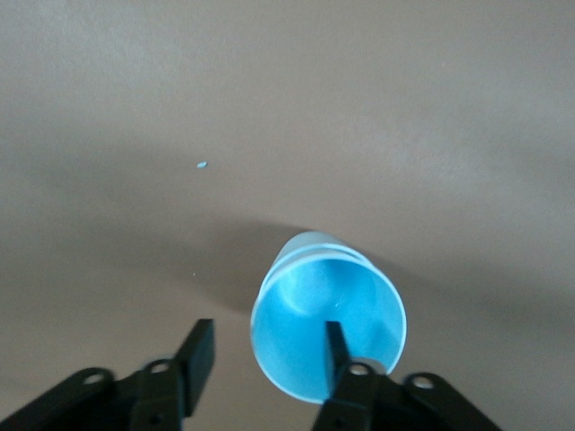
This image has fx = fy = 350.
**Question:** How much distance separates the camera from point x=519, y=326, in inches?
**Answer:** 11.5 inches.

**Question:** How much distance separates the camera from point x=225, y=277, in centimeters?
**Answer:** 28.3 centimeters.

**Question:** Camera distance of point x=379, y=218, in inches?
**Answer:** 10.8 inches.

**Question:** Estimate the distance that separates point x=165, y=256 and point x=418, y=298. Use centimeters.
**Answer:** 20.9 centimeters.

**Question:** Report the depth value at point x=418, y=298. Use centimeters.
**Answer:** 28.7 centimeters.

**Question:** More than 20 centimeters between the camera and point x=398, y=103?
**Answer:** Yes.

